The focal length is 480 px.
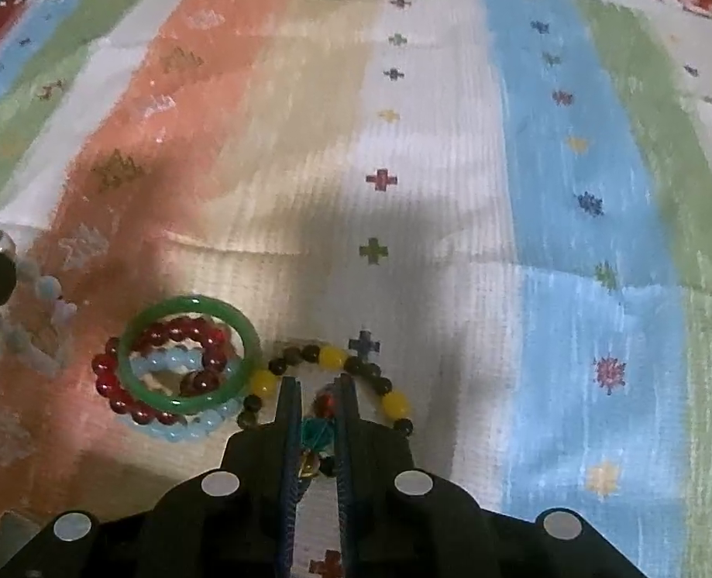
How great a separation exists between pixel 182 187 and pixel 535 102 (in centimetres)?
27.4

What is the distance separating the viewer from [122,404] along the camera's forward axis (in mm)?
217

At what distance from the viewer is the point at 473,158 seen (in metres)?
0.308

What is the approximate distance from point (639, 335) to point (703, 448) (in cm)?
8.1

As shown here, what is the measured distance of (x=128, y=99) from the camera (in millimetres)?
348

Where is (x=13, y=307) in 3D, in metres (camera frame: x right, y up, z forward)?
(-0.117, -0.007, 0.134)

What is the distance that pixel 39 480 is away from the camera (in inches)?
7.93

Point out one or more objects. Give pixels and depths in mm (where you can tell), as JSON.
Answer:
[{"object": "striped cloth", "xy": [558, 235], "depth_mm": 275}, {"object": "red bead bracelet", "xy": [140, 385]}, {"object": "multicoloured beaded bracelet", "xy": [318, 431]}, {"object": "green bangle", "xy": [189, 354]}, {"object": "light blue bead bracelet", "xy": [187, 431]}]

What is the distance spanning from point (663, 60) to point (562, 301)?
1.149ft

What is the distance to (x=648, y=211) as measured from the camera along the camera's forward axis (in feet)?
0.939

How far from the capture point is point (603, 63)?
0.372 m

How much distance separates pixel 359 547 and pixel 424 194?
0.248 metres

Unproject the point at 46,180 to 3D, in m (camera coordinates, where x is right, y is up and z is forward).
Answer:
(-0.239, 0.084, 0.306)

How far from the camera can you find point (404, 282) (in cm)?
26.3

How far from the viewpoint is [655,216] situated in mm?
284

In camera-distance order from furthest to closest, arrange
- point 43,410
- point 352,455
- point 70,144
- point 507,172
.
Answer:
1. point 70,144
2. point 507,172
3. point 43,410
4. point 352,455

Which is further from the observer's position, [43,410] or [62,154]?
[62,154]

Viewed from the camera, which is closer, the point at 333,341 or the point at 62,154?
the point at 333,341
